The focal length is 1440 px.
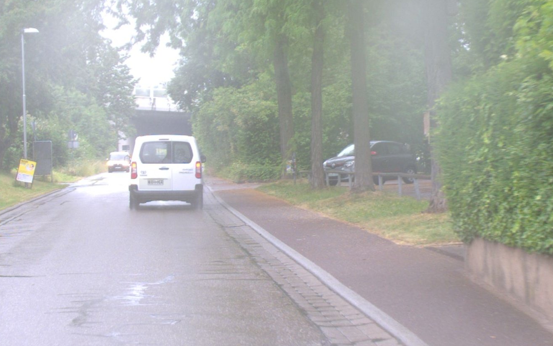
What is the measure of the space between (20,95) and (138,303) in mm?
48999

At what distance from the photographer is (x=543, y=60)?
10801 millimetres

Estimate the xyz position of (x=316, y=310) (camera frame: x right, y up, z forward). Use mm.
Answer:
(367, -1252, 13159)

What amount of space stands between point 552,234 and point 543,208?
0.27 meters

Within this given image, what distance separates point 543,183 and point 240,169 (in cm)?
5623

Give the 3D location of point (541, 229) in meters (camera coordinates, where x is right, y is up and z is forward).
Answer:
(2.10, -0.44, 11.38)

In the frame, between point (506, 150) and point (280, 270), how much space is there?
5.60m

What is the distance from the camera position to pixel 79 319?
12482 mm

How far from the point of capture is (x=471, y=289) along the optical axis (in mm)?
14009

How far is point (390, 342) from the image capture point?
1130 cm

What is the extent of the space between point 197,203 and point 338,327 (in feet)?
73.1

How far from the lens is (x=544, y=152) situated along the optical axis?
10891 millimetres

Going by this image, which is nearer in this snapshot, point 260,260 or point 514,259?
point 514,259

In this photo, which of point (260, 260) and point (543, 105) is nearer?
point (543, 105)

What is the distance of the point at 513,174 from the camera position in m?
12.1

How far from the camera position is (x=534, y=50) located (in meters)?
10.9

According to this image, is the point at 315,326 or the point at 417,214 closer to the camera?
the point at 315,326

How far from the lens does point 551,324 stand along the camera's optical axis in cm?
1134

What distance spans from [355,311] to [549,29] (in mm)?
3032

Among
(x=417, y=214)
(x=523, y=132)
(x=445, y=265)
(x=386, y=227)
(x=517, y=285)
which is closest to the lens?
(x=523, y=132)

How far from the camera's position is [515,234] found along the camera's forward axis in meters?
12.6

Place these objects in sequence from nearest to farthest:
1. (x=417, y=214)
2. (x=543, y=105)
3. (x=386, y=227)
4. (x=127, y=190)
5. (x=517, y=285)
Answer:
(x=543, y=105) → (x=517, y=285) → (x=386, y=227) → (x=417, y=214) → (x=127, y=190)

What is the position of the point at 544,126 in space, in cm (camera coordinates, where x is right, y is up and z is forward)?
(201, 35, 1079)
